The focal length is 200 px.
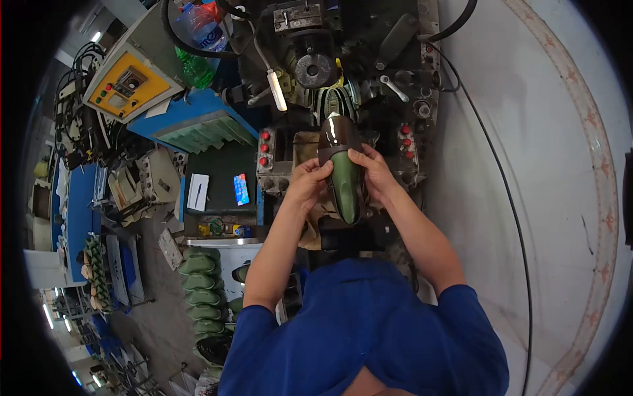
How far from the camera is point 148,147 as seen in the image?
1.072 m

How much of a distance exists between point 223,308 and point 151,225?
75.13 inches

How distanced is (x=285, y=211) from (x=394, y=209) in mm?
252

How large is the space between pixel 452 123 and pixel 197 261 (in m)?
1.514

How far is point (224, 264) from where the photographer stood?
87.2cm

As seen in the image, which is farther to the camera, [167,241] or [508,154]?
[167,241]

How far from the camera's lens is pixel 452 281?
0.359 metres

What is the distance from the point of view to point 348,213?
0.445 meters

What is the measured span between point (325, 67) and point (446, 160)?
45.43 inches

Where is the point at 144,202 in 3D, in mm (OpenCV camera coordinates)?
(-1358, 14, 1007)

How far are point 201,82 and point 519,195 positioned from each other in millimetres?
1151

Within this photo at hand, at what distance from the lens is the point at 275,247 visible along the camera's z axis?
1.412 ft

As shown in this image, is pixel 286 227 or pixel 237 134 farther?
pixel 237 134

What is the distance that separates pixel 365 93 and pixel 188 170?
3.651 feet

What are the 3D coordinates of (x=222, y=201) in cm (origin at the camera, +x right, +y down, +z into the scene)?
(-59.5, 0.6, 99.9)

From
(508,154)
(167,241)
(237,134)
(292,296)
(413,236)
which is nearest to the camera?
(413,236)

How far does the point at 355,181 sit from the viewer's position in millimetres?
458

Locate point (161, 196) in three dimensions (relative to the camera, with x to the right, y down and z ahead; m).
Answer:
(-1.191, -0.026, 1.061)

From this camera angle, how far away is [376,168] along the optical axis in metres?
0.435

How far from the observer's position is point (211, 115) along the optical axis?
65.1 cm

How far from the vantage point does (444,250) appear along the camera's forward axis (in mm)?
377

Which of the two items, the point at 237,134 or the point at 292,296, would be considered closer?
the point at 237,134

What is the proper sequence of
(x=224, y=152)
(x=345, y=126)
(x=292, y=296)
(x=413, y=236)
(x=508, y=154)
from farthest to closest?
(x=292, y=296)
(x=224, y=152)
(x=508, y=154)
(x=345, y=126)
(x=413, y=236)
